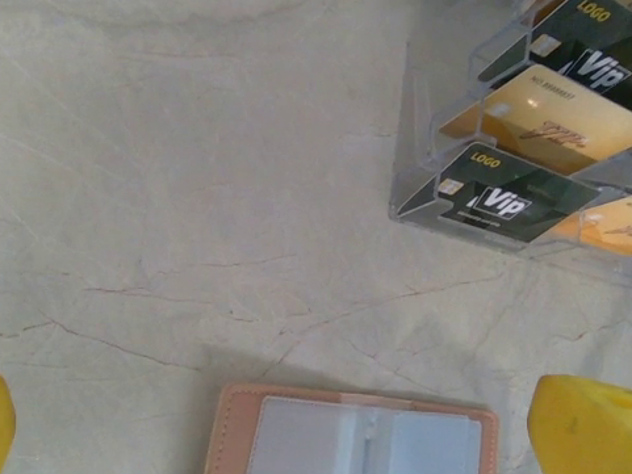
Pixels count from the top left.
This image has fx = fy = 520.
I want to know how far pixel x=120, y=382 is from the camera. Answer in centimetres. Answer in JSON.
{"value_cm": 18.9}
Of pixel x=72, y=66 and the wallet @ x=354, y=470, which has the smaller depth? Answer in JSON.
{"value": "pixel x=72, y=66"}
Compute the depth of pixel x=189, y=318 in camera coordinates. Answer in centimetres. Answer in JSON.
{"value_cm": 20.5}
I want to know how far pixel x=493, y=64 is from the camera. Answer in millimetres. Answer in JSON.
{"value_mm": 225}
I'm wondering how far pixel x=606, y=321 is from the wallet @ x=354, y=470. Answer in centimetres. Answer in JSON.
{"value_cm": 19.8}
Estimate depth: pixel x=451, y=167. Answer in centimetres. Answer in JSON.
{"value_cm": 23.4}
